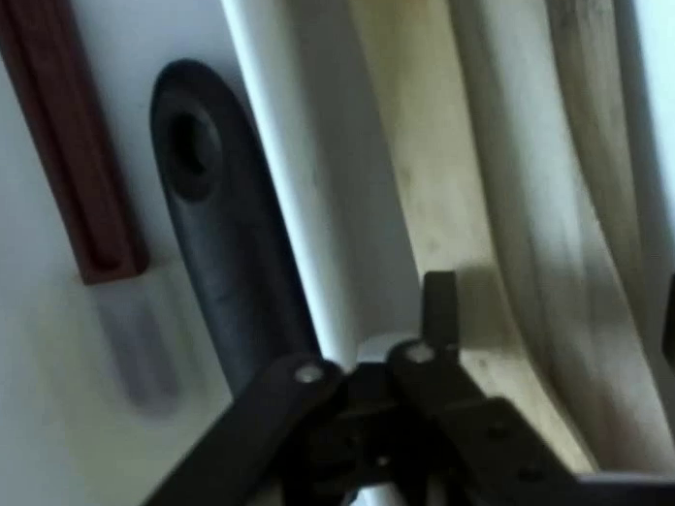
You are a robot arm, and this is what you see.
In the actual world, the wooden spoon handle at pixel <427, 168> is how far from the point at <209, 337>? A rough figure will do. Reply in plain English. Looks like 9 centimeters.
In the actual world, the black handle at pixel <221, 216> is how far from the dark red handle at pixel <48, 90>? A rough figure will do. Reply in plain English. Looks like 5 centimeters.
In the actual world, the point at <369, 310> is how far from the point at <67, 425>? A rough figure will do. Reply in plain English. Looks like 10 centimeters.
In the actual world, the point at <258, 420> is how far from the point at <257, 331>? A rough figure will do. Reply in plain English. Looks like 8 centimeters.
